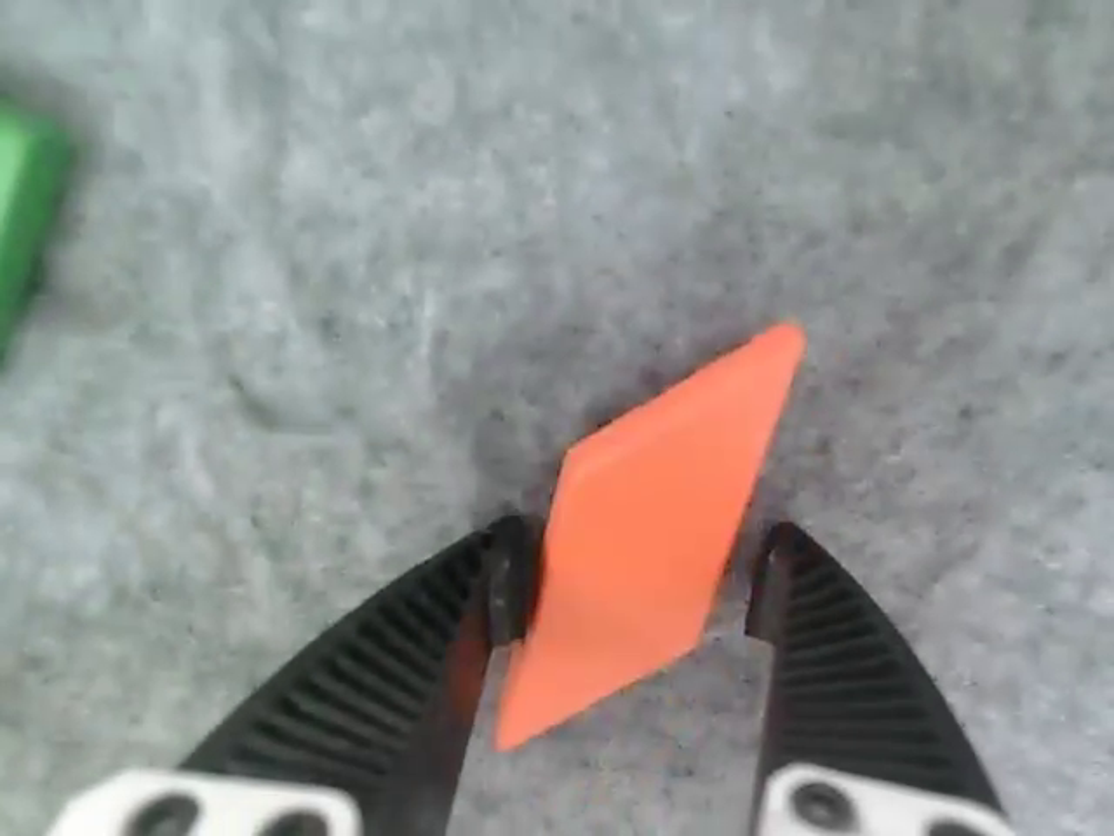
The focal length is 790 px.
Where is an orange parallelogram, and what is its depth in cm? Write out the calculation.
Pixel: (651, 495)
Endpoints: (552, 503), (724, 565)
Apparent span = √((724 - 552)² + (565 - 503)²) = 183 px
Physical span ≈ 2.9 cm
Distance = focal length × physical span / apparent span = 790 × 2.9 / 183 = 12.5 cm
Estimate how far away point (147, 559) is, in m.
0.122
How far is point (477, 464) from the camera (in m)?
0.121
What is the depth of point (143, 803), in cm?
7.1
